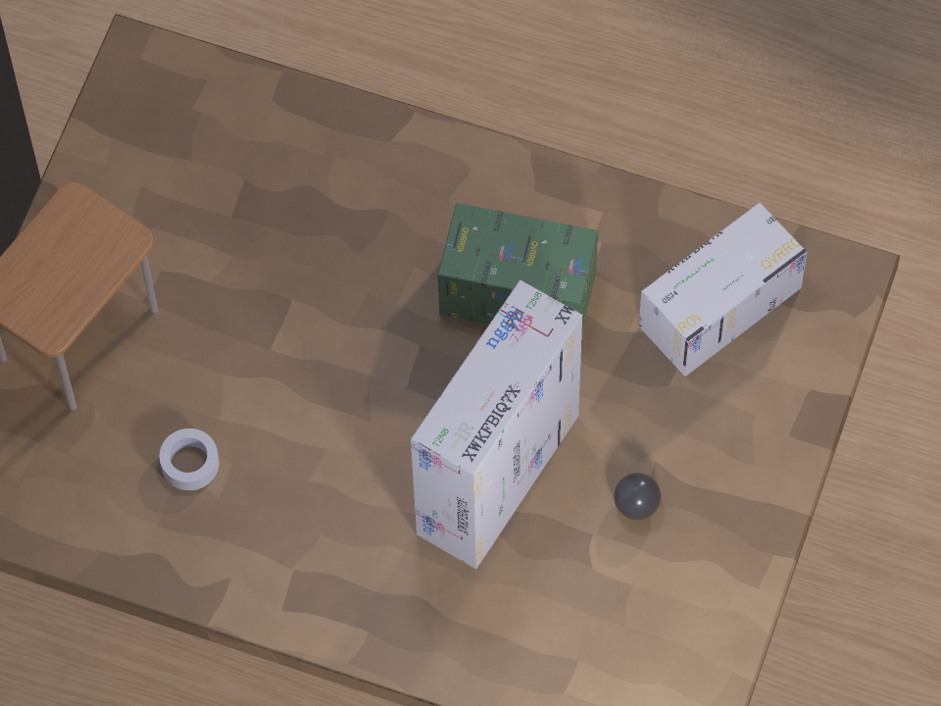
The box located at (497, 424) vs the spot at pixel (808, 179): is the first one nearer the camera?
Yep

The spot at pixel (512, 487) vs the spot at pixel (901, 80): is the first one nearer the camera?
Yep

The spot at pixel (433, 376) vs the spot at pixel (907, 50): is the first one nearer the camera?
Yep

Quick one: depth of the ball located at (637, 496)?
3.16 m

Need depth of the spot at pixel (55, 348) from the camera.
3.12 m

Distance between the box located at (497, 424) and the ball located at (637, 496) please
0.20 m

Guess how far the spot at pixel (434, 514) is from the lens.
3.12 m

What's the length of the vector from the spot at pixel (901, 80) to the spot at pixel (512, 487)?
1.10 m

